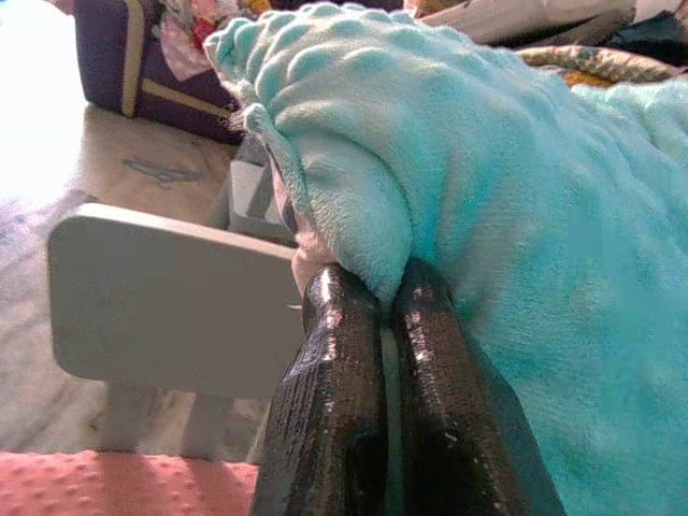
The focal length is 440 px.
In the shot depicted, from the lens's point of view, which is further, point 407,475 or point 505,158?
point 505,158

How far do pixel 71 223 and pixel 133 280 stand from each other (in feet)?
0.236

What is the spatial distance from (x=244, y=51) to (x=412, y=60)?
0.083 m

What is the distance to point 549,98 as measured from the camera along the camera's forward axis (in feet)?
0.412

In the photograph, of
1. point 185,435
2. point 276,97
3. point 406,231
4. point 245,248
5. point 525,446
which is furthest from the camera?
point 185,435

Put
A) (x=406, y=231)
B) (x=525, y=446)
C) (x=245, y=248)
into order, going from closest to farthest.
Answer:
(x=525, y=446) < (x=406, y=231) < (x=245, y=248)

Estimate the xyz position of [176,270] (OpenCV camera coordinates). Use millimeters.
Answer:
(-161, 9, 414)

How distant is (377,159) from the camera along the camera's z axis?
0.100 metres

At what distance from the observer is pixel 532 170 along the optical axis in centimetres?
10.0

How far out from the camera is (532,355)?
0.096 meters

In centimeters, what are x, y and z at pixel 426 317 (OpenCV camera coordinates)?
(1.4, 1.0, 7.6)

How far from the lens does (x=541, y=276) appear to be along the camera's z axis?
97 mm

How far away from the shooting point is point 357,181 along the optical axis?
0.095 metres

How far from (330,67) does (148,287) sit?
360 mm

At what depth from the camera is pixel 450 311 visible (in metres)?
0.080

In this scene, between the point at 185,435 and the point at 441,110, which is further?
the point at 185,435

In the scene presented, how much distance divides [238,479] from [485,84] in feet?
1.793

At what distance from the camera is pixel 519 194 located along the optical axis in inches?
3.86

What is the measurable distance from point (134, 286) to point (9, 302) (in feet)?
2.645

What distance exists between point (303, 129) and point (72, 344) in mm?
431

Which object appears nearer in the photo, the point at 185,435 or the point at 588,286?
the point at 588,286

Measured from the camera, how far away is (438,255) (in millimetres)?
101

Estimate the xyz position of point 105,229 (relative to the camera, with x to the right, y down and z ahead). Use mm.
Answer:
(-212, -28, 382)
